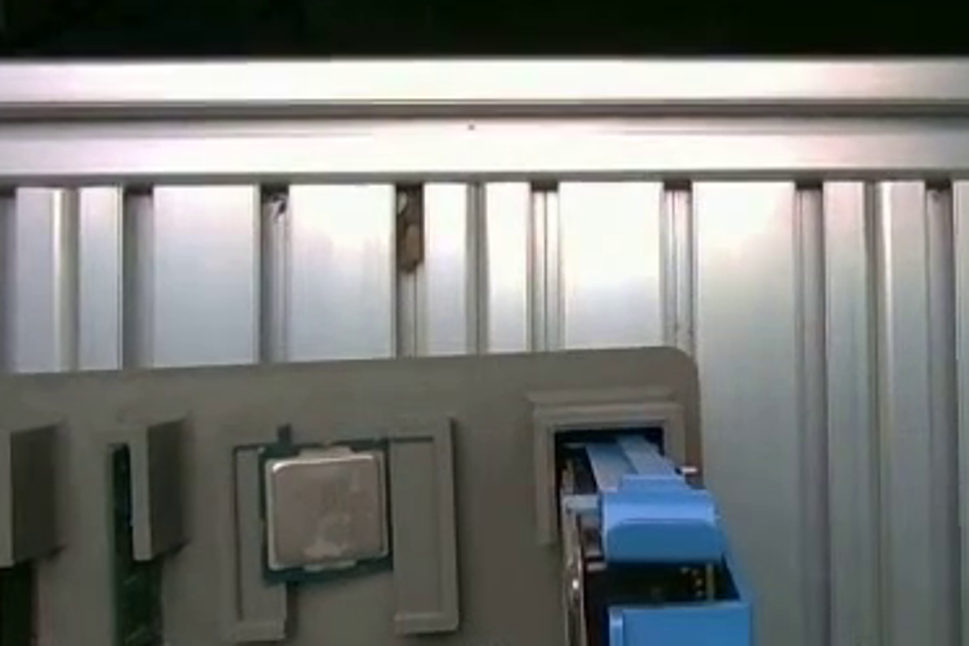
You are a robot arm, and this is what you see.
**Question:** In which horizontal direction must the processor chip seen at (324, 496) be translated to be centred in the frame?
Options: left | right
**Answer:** right

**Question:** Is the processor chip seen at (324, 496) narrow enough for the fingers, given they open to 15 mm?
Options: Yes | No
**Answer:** No

